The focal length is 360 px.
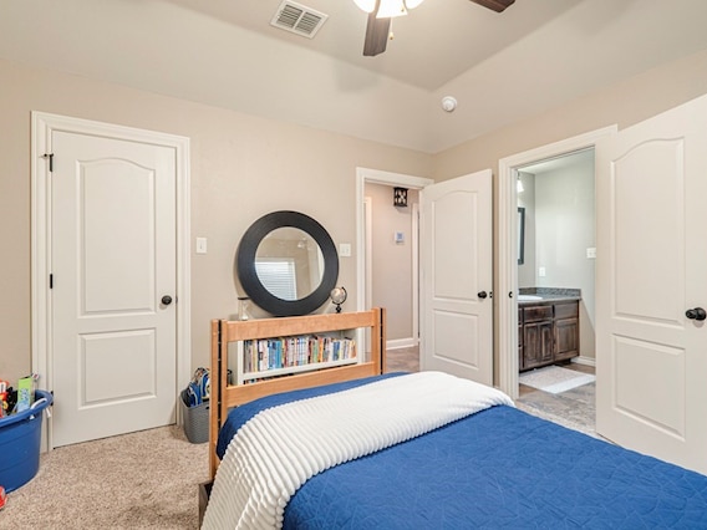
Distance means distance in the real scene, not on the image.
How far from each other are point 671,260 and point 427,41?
2.07 metres

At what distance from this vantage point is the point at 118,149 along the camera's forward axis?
243 cm

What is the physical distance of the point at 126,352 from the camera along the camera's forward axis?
8.08ft

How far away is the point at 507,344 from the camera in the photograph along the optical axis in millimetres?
3276

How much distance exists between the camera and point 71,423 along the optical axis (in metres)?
2.29

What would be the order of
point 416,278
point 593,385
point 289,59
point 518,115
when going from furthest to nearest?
1. point 416,278
2. point 593,385
3. point 518,115
4. point 289,59

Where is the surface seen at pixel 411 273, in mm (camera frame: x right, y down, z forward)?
(838, 118, 5381)

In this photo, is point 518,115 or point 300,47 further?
point 518,115

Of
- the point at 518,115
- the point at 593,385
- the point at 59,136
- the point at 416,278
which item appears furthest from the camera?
the point at 416,278

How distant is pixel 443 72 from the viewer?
3.02m

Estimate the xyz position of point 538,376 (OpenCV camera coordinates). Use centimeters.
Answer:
(200, 121, 405)

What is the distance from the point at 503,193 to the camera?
129 inches

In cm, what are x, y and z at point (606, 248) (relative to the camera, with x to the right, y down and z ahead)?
(171, -11, 254)

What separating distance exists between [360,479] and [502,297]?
2696mm

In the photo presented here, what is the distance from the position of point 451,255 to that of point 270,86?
2.21 m

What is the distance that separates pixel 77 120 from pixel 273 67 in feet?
4.46

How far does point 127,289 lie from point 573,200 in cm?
508

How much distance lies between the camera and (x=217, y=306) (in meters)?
2.77

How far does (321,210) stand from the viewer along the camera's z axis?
3.29 m

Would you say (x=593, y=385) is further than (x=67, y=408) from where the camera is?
Yes

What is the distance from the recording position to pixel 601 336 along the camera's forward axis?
257 cm

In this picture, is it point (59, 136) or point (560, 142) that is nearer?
point (59, 136)

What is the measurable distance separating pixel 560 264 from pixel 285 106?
4.08 m
